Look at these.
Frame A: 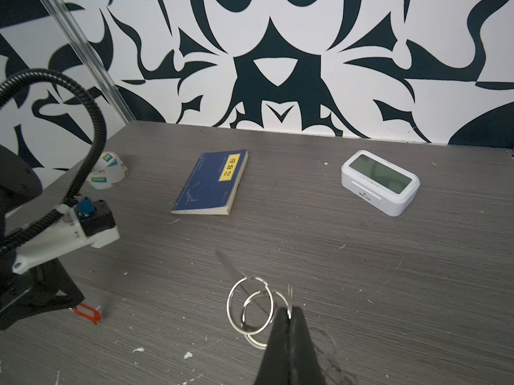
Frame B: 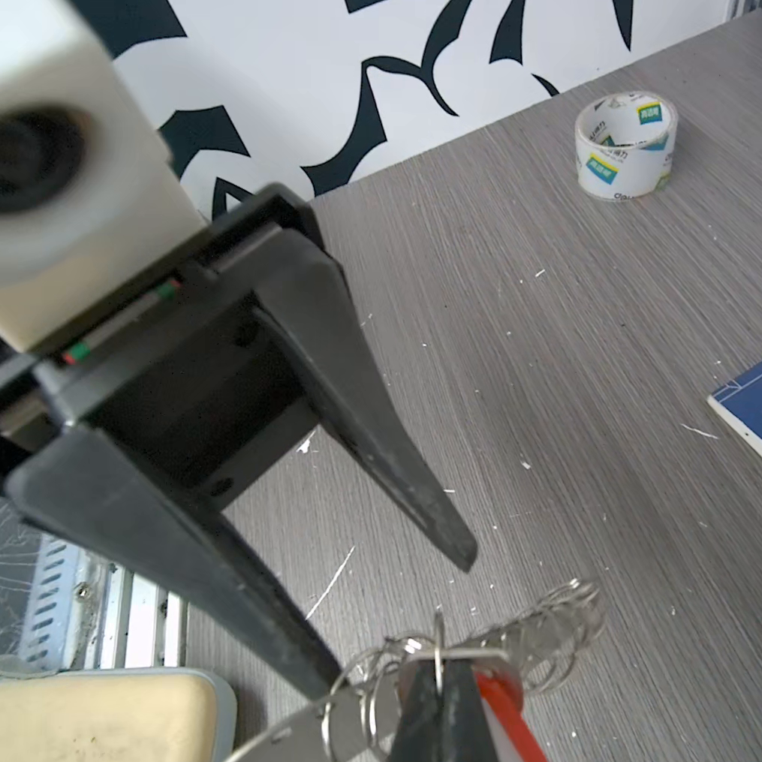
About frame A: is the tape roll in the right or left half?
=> left
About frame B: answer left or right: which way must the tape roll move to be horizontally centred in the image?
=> left
